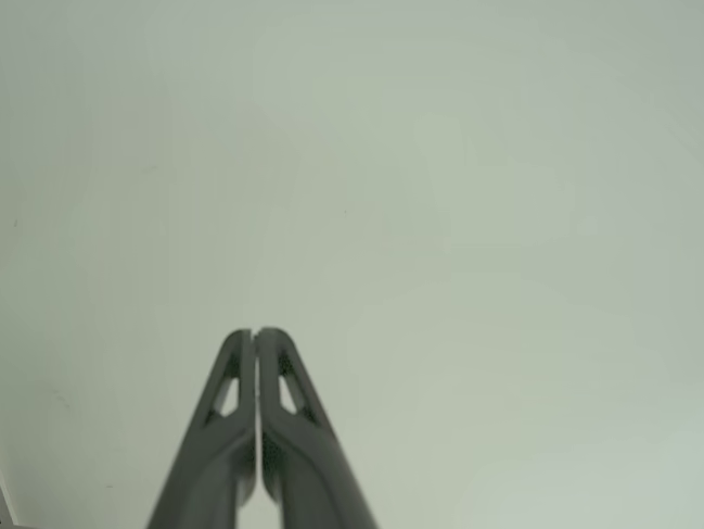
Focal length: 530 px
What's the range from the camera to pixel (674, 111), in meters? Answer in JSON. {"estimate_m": 0.671}
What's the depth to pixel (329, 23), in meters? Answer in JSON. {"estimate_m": 0.572}
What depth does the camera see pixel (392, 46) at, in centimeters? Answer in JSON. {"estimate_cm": 59.3}
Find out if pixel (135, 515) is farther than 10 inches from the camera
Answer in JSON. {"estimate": true}
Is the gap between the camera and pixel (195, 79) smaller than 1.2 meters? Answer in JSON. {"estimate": true}
